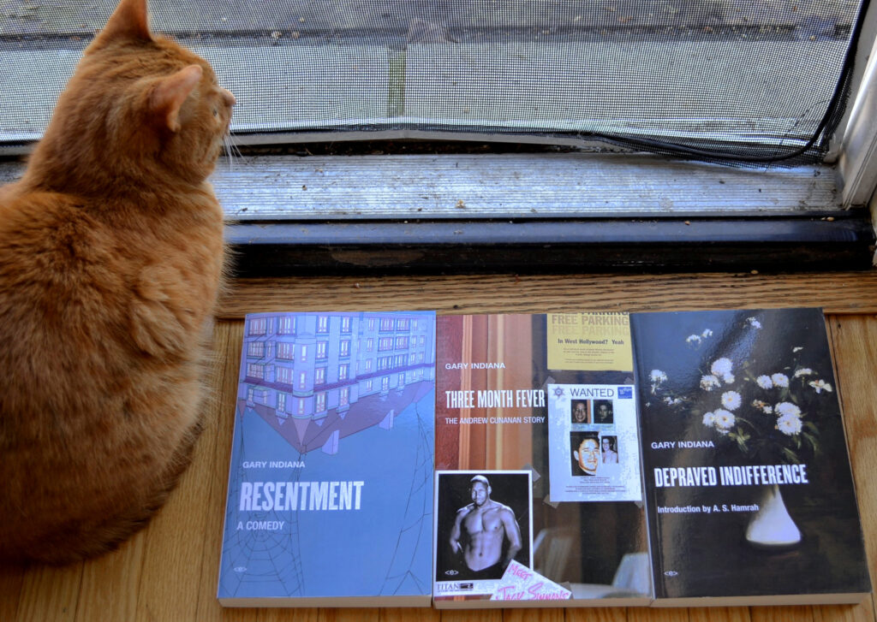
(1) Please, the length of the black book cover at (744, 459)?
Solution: 0.220 meters
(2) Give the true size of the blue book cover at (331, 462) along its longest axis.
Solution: 0.222 meters
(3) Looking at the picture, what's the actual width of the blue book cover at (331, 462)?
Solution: 0.150 meters
